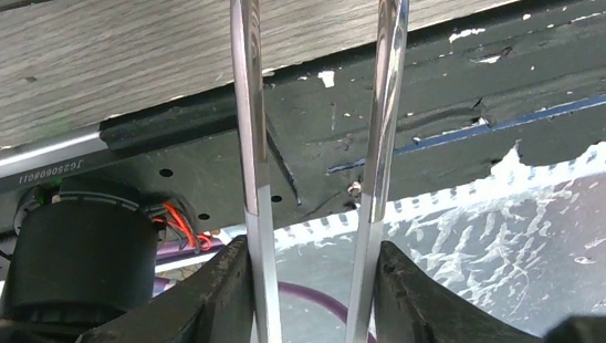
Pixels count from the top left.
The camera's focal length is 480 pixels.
- camera distance difference the spot at pixel column 572, row 267 vs the spot at pixel column 98, row 82 (millimeters): 179
- distance between the spot at pixel column 429, row 330 and the spot at pixel column 516, row 7 (millimeters): 154
- farther object (the spot at pixel column 429, row 330 | the spot at pixel column 516, row 7): spot at pixel column 516, row 7
- real distance the spot at pixel column 572, row 267 to the spot at pixel column 204, row 141 (millimeters): 317
- depth to the spot at pixel column 546, row 73 (millimeters): 210
